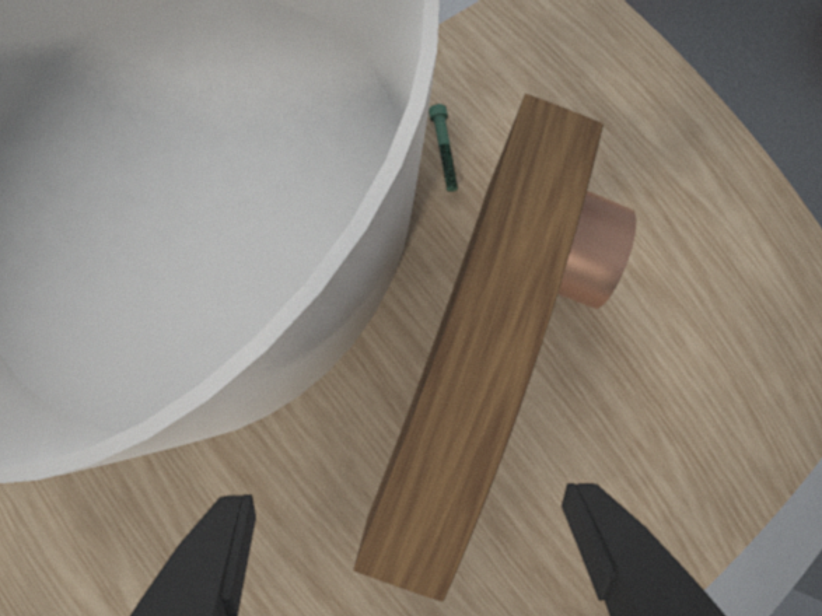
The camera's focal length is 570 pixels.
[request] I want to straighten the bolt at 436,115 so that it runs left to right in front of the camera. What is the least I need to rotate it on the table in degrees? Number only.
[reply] 83
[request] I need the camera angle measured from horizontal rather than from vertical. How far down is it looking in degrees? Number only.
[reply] 80
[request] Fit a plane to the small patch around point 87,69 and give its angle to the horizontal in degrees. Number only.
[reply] 0
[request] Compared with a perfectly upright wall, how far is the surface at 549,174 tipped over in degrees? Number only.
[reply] 90
